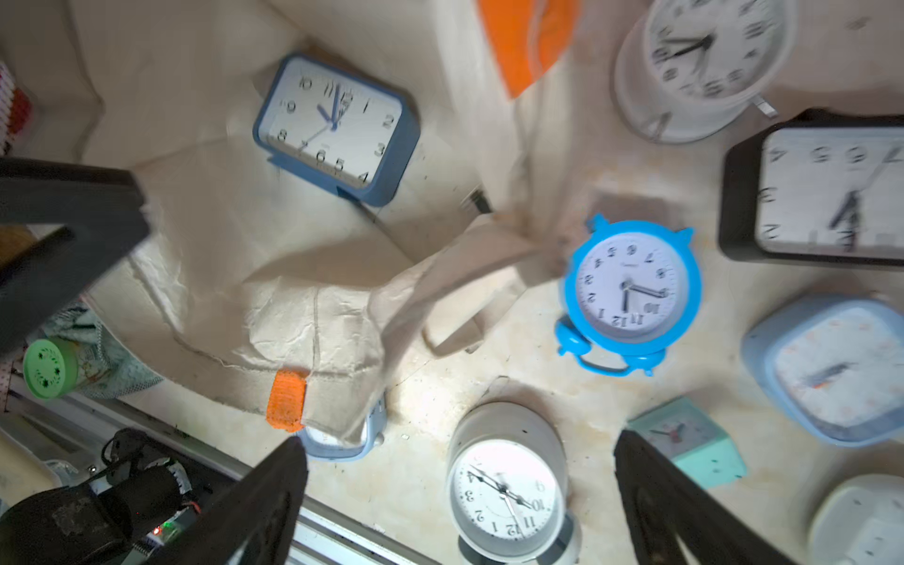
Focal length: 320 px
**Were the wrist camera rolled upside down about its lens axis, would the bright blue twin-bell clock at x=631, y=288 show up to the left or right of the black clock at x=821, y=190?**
right

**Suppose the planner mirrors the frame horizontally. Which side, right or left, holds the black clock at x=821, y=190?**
left

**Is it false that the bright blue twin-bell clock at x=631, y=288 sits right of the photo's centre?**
no

